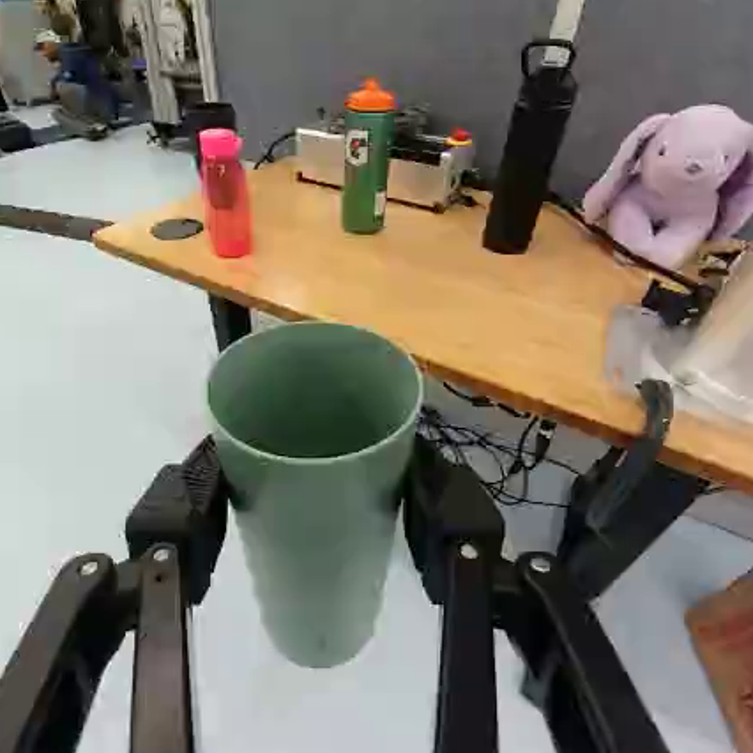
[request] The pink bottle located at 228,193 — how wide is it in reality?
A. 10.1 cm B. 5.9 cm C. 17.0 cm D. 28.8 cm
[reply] B. 5.9 cm
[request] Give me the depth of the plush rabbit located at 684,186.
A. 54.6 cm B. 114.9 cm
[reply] A. 54.6 cm
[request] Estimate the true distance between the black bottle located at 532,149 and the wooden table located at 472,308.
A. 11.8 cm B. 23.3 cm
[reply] B. 23.3 cm
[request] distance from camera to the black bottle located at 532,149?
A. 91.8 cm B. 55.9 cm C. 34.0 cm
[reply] B. 55.9 cm
